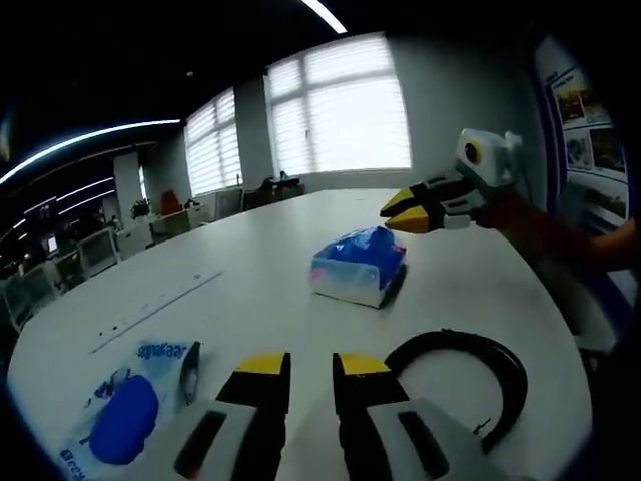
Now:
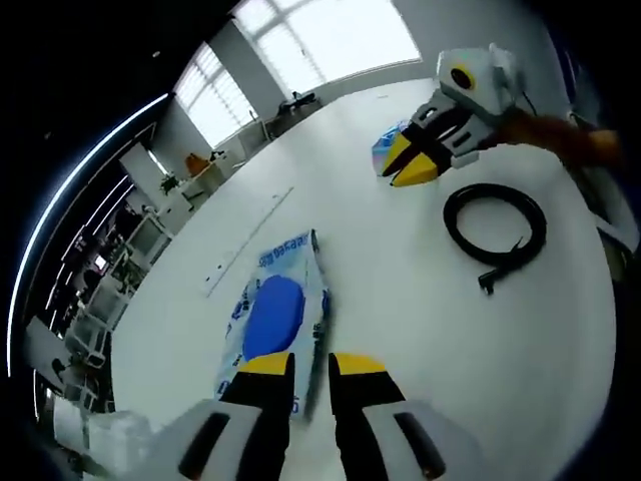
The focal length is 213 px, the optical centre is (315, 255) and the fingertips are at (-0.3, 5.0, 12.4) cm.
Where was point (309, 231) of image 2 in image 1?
[191, 344]
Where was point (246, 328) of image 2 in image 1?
[100, 415]
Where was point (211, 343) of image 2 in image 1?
[72, 403]
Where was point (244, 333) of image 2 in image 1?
[97, 419]
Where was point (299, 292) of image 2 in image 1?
[150, 412]
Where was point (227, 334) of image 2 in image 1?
[86, 407]
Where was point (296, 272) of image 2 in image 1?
[160, 386]
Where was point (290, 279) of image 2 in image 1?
[154, 390]
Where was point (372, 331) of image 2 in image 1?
out of view
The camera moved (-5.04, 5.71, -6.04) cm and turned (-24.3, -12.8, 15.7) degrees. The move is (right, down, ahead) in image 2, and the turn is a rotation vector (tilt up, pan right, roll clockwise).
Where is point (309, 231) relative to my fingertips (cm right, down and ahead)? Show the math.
Match in image 1: (191, 344)
Lens distortion: too large to triangulate
Depth by eye ≈ 26.3 cm
Right of the camera = (x − centre x) × depth ÷ focal length = (309 − 315) × 26.3 ÷ 213 = -0.7 cm
Down from the camera = (y − centre y) × depth ÷ focal length = (231 − 255) × 26.3 ÷ 213 = -3.0 cm
Offset = (right, down, depth) − fingertips = (-0.7, -3.0, 26.3) − (-0.3, 5.0, 12.4) = (-0.4, -8.0, 13.9) cm
Between the fingers? no
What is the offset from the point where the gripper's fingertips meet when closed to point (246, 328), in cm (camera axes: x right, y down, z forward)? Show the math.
Match in image 1: (100, 415)
Lens distortion: too large to triangulate
Depth by eye ≈ 22.5 cm
Right of the camera ≈ -7.9 cm
Down from the camera ≈ 8.4 cm
Offset = (right, down, depth) − fingertips = (-7.9, 8.4, 22.5) − (-0.3, 5.0, 12.4) = (-7.6, 3.4, 10.1) cm
Between the fingers? no
